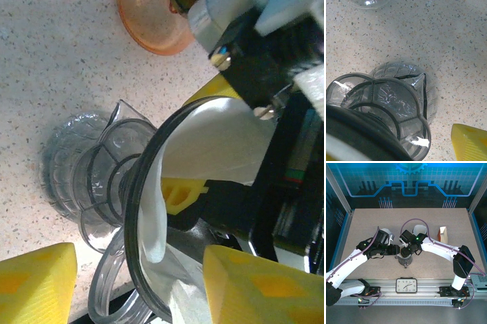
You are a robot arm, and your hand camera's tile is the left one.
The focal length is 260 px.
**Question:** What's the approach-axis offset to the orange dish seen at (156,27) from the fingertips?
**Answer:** Approximately 10.9 inches.

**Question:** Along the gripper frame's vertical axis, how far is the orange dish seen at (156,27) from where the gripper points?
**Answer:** Looks like 2.9 inches up.

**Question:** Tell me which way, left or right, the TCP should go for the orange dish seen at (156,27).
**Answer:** The answer is right.

